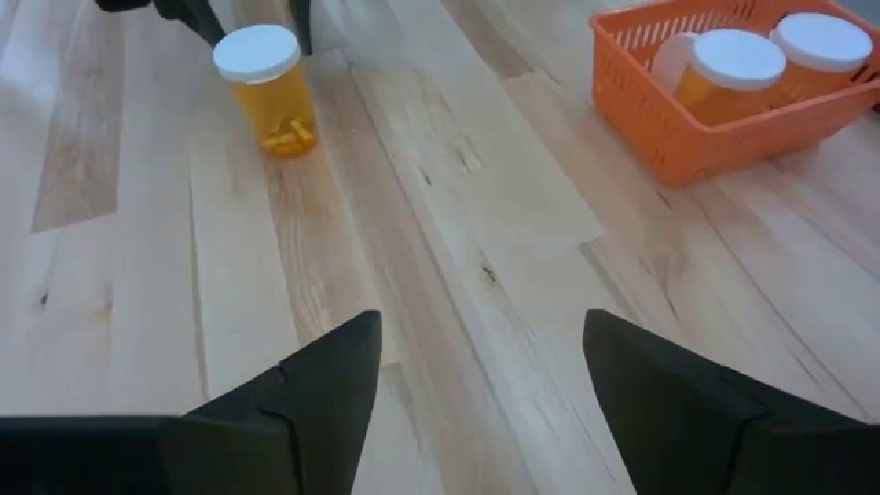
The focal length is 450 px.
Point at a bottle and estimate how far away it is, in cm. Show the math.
Pixel: (257, 52)
Opposite edges: (242, 107), (303, 73)
Size in pixels = sqrt((303 - 242)^2 + (107 - 73)^2) = 70 px
Actual size: about 3.9 cm
Distance from the camera = focal length * actual size / size in pixels = 450 * 3.9 / 70 = 25.1 cm
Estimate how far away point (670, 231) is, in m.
0.248
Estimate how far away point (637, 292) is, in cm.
22.8
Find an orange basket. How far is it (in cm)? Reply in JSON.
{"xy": [689, 150], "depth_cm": 23.3}
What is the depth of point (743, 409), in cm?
6.0
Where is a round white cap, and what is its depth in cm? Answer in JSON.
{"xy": [737, 59], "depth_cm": 23.2}
